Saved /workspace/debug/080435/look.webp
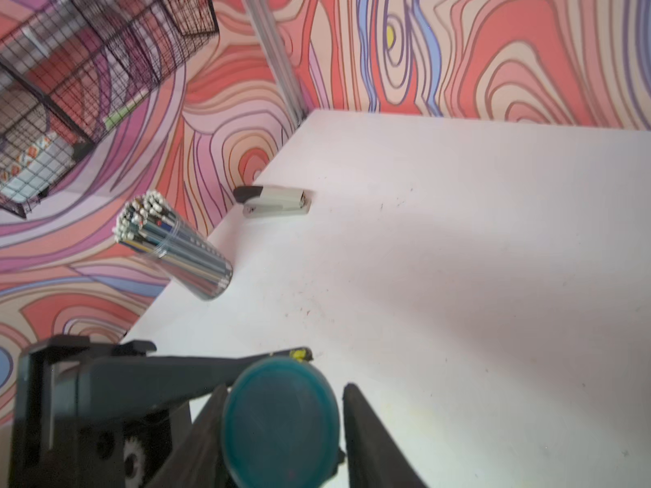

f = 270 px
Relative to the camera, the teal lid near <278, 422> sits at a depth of 7 cm.
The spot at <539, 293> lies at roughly 33 cm from the camera.
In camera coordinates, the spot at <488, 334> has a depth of 32 cm.
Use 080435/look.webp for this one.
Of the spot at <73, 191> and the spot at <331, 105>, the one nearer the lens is the spot at <73, 191>.
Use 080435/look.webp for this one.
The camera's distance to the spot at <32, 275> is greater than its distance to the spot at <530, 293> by 8 cm.
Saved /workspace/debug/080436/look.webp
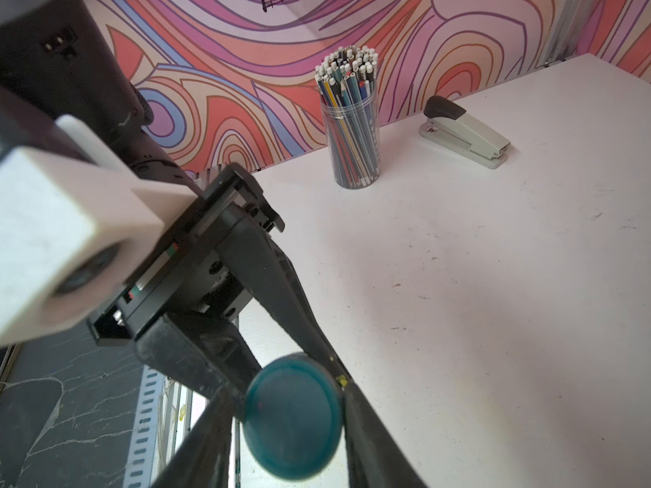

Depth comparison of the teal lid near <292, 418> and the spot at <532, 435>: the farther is the spot at <532, 435>.
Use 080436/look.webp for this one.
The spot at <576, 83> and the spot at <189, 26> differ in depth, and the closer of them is the spot at <189, 26>.
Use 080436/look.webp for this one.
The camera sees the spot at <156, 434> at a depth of 33 cm.
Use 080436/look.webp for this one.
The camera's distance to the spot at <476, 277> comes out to 38 cm.
